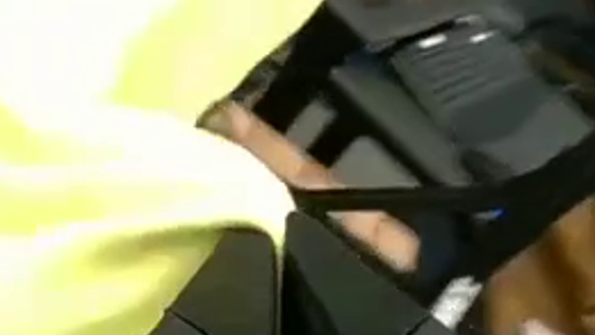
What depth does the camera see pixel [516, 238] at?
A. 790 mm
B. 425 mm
A.
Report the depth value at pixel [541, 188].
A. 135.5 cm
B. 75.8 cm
B.
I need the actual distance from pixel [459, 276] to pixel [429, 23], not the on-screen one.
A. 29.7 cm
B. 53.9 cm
B.
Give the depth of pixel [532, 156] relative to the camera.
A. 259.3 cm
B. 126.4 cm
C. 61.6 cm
B.
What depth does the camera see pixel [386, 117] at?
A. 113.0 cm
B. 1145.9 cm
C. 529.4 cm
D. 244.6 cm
A.
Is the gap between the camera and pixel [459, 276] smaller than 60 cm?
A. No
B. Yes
A.
